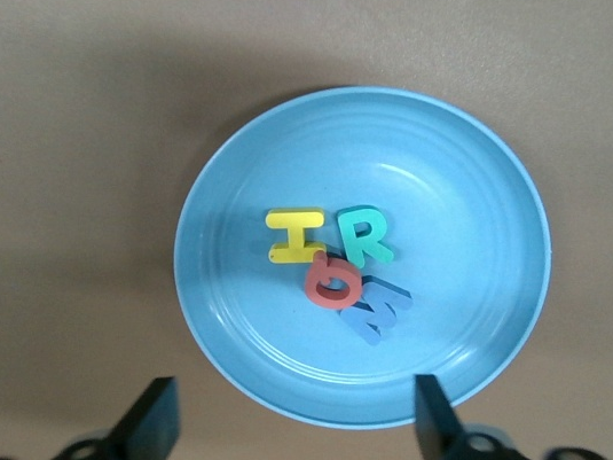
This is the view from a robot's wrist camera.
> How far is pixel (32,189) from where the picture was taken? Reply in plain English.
Relative to the camera, pixel (32,189) sits at a depth of 25.4 cm.
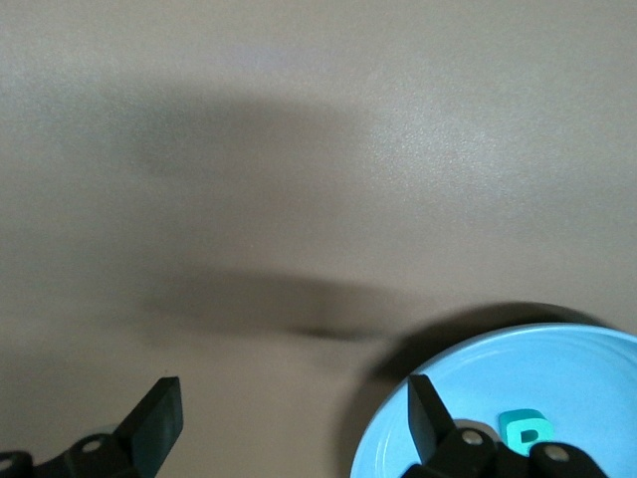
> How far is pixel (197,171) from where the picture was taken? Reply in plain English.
Relative to the camera, pixel (197,171) sits at a depth of 18.7 cm.
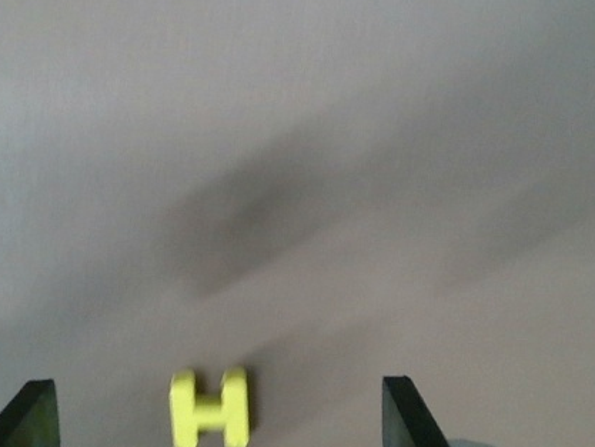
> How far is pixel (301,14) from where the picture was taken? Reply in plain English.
Relative to the camera, pixel (301,14) sits at a depth of 18.0 cm.
